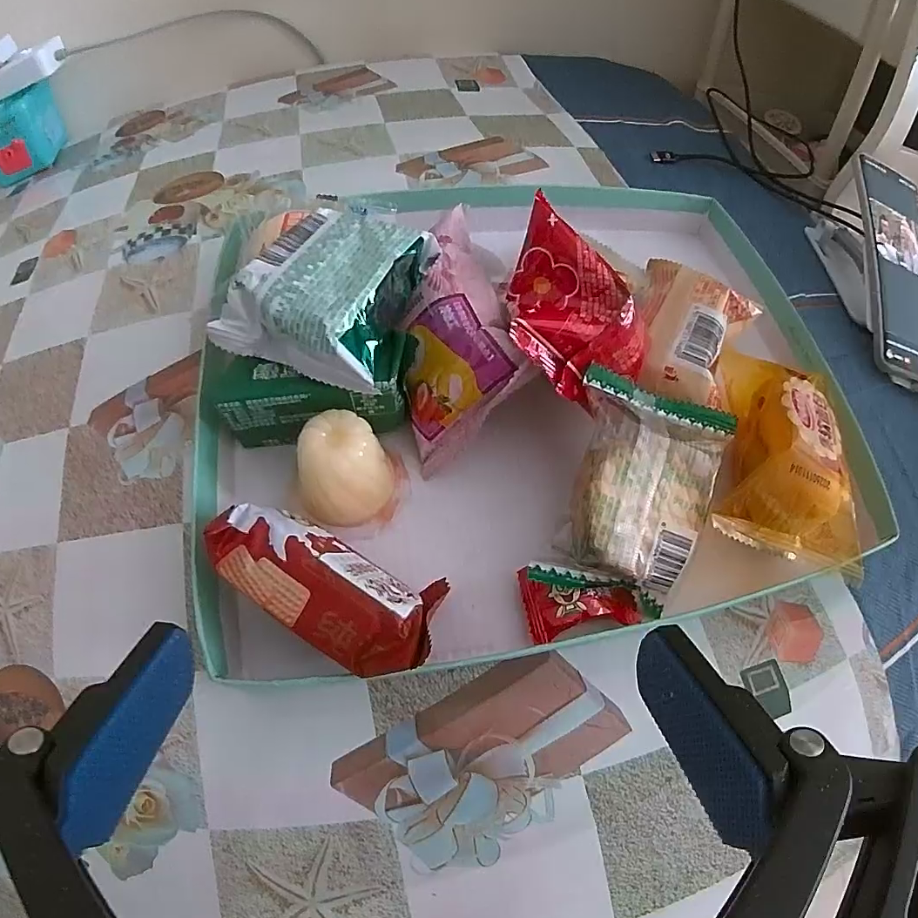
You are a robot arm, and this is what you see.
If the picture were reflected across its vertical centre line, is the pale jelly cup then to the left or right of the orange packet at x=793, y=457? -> Right.
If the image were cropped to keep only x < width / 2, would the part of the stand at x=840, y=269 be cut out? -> Yes.
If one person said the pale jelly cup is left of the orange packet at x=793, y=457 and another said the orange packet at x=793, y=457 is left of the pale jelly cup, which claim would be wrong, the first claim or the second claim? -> The second claim.
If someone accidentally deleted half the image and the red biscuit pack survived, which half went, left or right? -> Right.
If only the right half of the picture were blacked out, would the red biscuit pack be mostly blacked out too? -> No.
